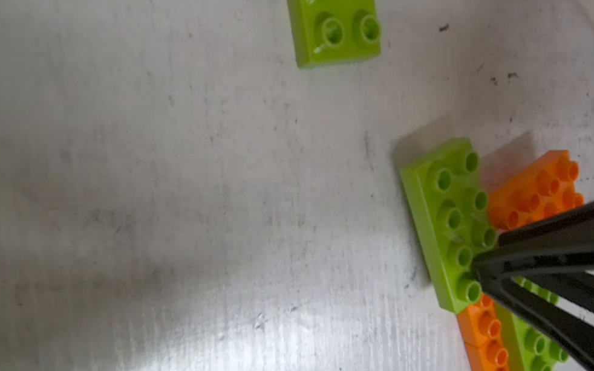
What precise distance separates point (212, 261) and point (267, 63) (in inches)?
2.64

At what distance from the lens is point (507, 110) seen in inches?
8.12

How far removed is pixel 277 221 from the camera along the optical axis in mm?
149

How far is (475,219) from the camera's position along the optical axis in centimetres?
16.9

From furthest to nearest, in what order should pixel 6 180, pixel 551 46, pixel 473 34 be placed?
1. pixel 551 46
2. pixel 473 34
3. pixel 6 180

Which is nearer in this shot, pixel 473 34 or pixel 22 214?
pixel 22 214

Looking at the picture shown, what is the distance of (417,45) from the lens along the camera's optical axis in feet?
0.58

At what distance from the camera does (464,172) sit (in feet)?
0.54

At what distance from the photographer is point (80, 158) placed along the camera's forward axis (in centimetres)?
11.9

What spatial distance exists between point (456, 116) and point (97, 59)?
0.488ft

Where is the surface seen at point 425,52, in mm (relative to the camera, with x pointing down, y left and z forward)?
(-53, -56, 179)

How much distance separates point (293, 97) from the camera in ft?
0.49

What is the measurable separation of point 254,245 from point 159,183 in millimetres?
38

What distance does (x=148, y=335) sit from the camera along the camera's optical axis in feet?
0.42

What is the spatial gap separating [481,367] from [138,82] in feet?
0.63

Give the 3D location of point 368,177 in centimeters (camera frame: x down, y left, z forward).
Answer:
(-0.2, -2.9, 16.7)

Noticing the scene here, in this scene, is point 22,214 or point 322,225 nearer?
point 22,214

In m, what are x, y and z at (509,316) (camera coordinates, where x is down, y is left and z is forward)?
(0.058, -0.099, 0.186)

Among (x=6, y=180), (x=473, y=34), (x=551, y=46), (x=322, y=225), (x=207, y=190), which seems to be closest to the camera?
(x=6, y=180)

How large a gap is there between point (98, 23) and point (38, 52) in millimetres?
18

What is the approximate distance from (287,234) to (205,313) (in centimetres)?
3.9

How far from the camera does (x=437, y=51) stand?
18.2 centimetres

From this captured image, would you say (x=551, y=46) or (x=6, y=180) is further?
(x=551, y=46)
